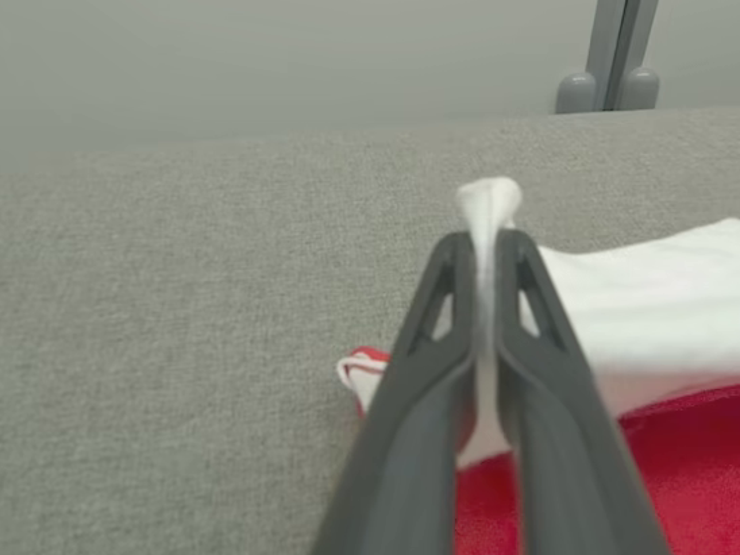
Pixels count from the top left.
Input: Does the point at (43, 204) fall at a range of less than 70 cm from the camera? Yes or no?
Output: yes
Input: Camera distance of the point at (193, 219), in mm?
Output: ~289 mm
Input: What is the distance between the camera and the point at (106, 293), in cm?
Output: ~25.7 cm
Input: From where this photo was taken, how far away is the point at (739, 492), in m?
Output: ~0.176 m
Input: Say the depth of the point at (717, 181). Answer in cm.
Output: ~28.3 cm
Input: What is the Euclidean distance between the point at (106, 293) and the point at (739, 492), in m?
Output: ~0.219 m
